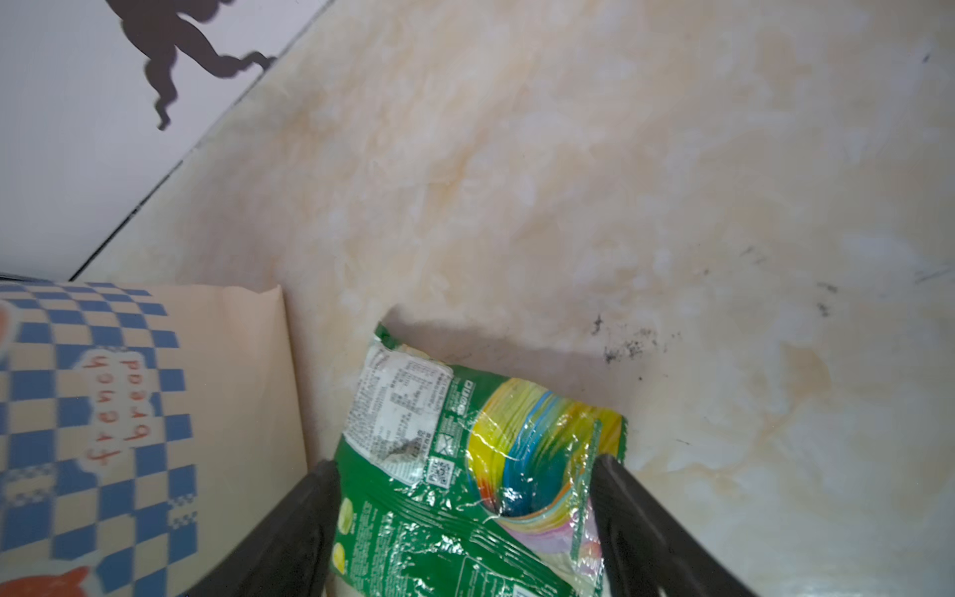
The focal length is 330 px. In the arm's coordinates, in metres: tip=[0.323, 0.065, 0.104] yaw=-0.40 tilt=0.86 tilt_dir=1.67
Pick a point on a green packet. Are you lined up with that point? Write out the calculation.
Green packet: at (465, 454)
Spot straight below the gripper: (531, 447)
Error right in the picture ≈ -0.030 m
Error up in the picture ≈ -0.005 m
Picture right, in the arm's axes = (cos(yaw), sin(yaw)) = (cos(-0.40), sin(-0.40)) = (0.921, -0.389)
Picture up, in the arm's axes = (-sin(yaw), cos(yaw)) = (0.389, 0.921)
Move = error right × picture right + error up × picture up = -0.030 × (0.921, -0.389) + (-0.005) × (0.389, 0.921) = (-0.030, 0.007) m
Goal = tip + move = (0.323, 0.065) + (-0.030, 0.007) = (0.293, 0.072) m
Length of the move = √((-0.030)² + 0.007²) = 0.031 m
Lined up (within 0.02 m)? 0.031 ≥ 0.02, so no
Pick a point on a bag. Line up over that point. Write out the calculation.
Bag: at (154, 446)
Spot straight below the gripper: (531, 447)
Error right in the picture ≈ -0.159 m
Error up in the picture ≈ -0.003 m
Picture right, in the arm's axes = (cos(yaw), sin(yaw)) = (cos(-0.40), sin(-0.40)) = (0.921, -0.389)
Picture up, in the arm's axes = (-sin(yaw), cos(yaw)) = (0.389, 0.921)
Move = error right × picture right + error up × picture up = -0.159 × (0.921, -0.389) + (-0.003) × (0.389, 0.921) = (-0.148, 0.059) m
Goal = tip + move = (0.323, 0.065) + (-0.148, 0.059) = (0.175, 0.124) m
Length of the move = √((-0.148)² + 0.059²) = 0.159 m
Lined up before moving (within 0.02 m)? 0.159 ≥ 0.02, so no
